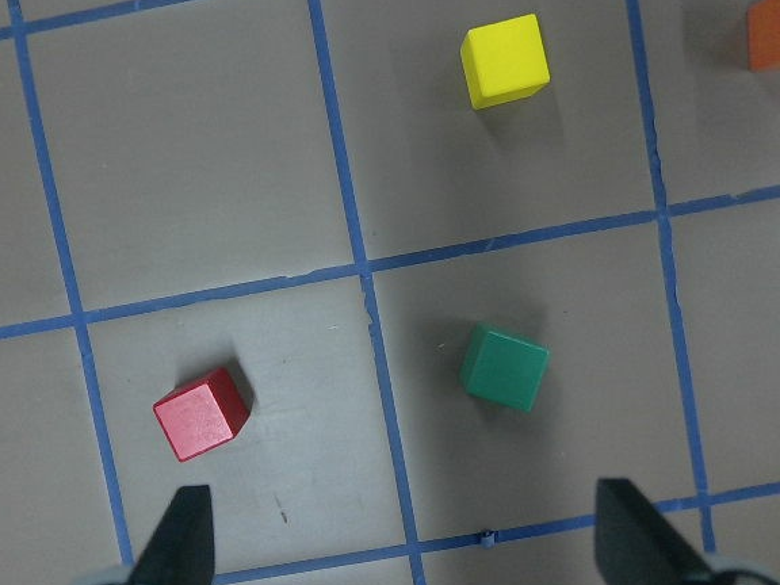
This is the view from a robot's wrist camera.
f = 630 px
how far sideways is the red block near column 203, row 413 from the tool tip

4.8 inches left

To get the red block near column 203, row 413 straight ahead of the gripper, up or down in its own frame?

down

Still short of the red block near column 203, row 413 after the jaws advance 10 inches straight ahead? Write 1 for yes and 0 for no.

1

